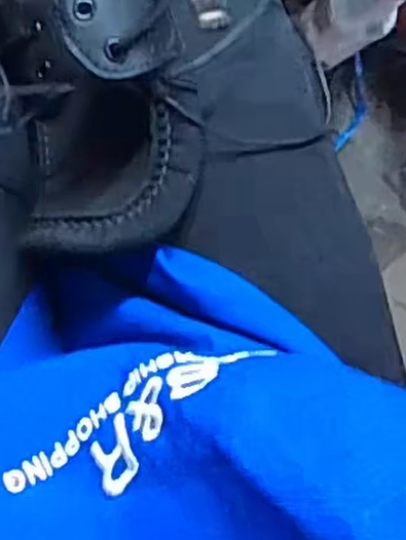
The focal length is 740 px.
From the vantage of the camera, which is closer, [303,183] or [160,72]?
[160,72]

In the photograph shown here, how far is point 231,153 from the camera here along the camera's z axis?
32.6 centimetres

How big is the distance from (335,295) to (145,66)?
0.467 ft

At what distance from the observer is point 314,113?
0.353 m

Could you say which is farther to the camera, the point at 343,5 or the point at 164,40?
the point at 343,5

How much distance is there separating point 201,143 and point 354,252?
0.334ft

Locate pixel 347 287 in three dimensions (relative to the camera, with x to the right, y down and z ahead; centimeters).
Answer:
(6.9, 0.8, 36.5)

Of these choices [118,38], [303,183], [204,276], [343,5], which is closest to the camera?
[118,38]

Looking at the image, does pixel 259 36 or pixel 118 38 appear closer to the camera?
pixel 118 38

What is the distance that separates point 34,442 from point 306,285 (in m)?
0.176

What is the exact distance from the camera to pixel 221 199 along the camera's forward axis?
0.325 m

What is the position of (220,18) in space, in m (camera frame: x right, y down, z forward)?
(0.008, -0.114, 0.327)

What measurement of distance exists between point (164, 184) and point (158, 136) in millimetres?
21

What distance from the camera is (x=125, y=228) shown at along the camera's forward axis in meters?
0.300

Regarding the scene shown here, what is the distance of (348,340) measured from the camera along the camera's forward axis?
36.1cm

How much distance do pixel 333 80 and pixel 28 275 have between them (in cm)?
54.9

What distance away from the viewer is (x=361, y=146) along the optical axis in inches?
31.91

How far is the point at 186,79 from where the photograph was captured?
1.016ft

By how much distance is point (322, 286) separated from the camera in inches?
13.74

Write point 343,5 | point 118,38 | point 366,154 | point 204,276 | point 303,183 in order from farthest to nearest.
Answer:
point 366,154
point 343,5
point 303,183
point 204,276
point 118,38

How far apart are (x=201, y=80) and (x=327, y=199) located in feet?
0.279

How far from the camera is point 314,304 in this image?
345 mm

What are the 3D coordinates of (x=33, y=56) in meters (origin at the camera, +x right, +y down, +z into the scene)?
(-0.080, -0.100, 0.334)
